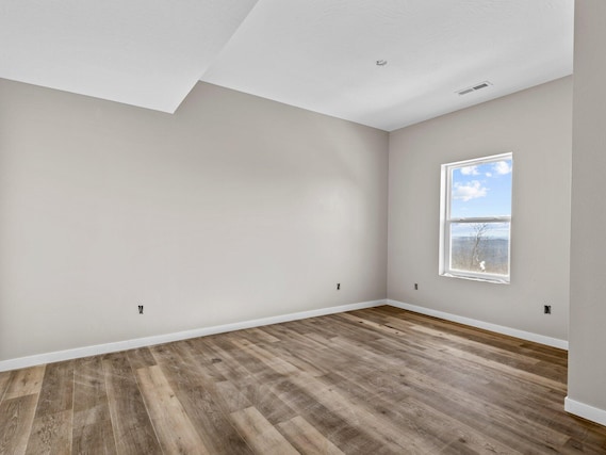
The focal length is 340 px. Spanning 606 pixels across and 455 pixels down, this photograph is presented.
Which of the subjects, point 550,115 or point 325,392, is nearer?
point 325,392

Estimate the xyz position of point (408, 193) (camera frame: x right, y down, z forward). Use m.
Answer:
(1.63, -0.53, 5.23)

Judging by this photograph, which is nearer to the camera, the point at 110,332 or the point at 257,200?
the point at 110,332

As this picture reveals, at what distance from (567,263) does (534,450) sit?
7.82 feet

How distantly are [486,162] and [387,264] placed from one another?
213 cm

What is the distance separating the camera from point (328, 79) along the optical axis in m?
3.70

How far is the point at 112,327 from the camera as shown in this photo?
338 cm

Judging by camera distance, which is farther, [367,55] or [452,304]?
[452,304]

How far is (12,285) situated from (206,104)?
253 centimetres

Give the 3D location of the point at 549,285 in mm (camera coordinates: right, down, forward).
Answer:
(2665, 623, 3649)

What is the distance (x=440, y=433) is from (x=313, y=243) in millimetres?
3003

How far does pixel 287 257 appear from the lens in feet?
14.8

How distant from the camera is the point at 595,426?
208cm

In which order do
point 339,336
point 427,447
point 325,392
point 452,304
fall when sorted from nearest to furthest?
1. point 427,447
2. point 325,392
3. point 339,336
4. point 452,304

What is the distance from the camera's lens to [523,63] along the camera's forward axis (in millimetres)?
3249

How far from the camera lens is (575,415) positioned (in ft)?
7.24

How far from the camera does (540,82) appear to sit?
3666mm

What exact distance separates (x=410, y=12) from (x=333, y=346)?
10.1 feet

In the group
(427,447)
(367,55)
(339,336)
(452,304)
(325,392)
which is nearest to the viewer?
(427,447)

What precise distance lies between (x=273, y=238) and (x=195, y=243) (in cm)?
100

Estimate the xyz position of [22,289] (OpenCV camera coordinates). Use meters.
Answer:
(-2.46, 0.54, 3.01)

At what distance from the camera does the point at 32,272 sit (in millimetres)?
3045

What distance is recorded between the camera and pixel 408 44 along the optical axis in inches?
117
